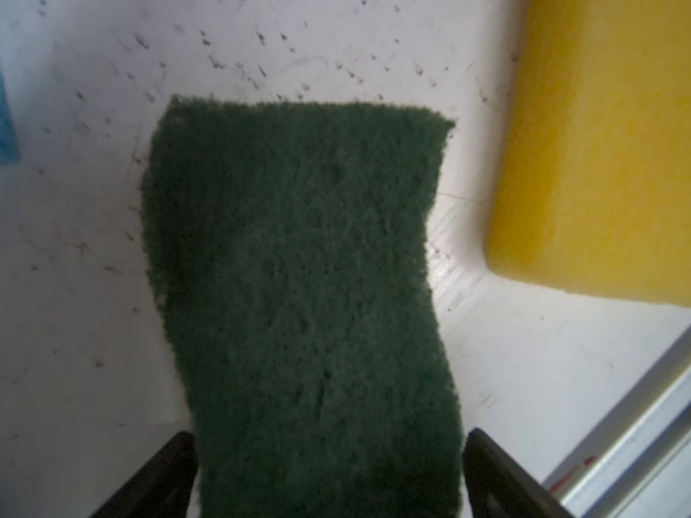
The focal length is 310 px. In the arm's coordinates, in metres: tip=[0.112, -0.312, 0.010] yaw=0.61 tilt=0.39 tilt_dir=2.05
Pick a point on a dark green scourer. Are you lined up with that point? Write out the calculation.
Dark green scourer: pixel (298, 265)
Going straight down, the gripper lands at: (324, 445)
Offset right in the image ~ -0.007 m
Offset up in the image ~ 0.053 m
Image right, in the arm's axes = (cos(yaw), sin(yaw)) = (cos(0.61), sin(0.61)) = (0.820, 0.573)
Image up, in the arm's axes = (-sin(yaw), cos(yaw)) = (-0.573, 0.820)
Move = offset right * image right + offset up * image up = -0.007 * (0.820, 0.573) + 0.053 * (-0.573, 0.820) = (-0.036, 0.039) m
Target = tip + move = (0.112, -0.312) + (-0.036, 0.039) = (0.076, -0.273) m
Length of the move = sqrt((-0.036)**2 + 0.039**2) = 0.053 m
Lined up (within 0.02 m)? 0.053 >= 0.02, so no
